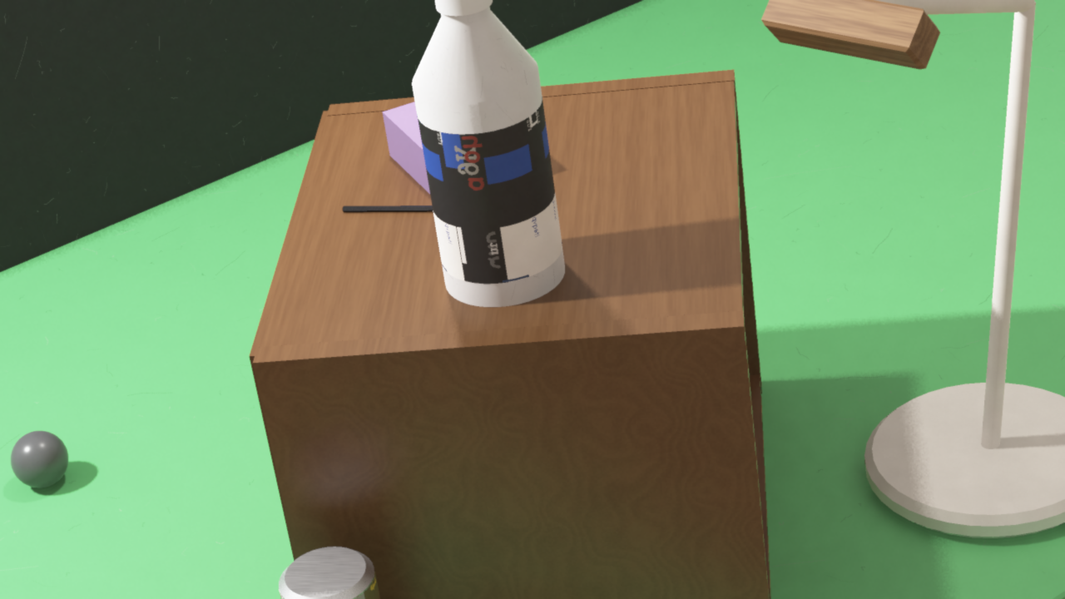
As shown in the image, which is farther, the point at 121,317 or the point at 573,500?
the point at 121,317

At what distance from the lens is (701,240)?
1.32 m

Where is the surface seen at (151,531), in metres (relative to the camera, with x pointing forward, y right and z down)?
(1.559, -0.256, 0.155)

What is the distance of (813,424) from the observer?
1.57 m

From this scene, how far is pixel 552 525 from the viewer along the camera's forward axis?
1306mm

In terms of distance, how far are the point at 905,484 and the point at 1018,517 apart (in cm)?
7.7

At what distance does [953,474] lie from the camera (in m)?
1.47

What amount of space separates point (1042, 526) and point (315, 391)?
0.47 meters

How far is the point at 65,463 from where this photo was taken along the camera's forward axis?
1.61m

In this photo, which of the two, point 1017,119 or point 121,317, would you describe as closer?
point 1017,119

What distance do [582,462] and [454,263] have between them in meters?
0.13

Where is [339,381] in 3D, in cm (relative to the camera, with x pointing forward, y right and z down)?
(126.4, -10.5, 4.5)

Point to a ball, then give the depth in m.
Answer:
(39, 458), 1.596 m

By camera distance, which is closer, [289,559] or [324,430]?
[324,430]

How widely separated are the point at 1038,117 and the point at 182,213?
2.348ft

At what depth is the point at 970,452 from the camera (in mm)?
1489

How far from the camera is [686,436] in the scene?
4.164 feet

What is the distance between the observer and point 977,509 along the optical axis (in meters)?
1.44
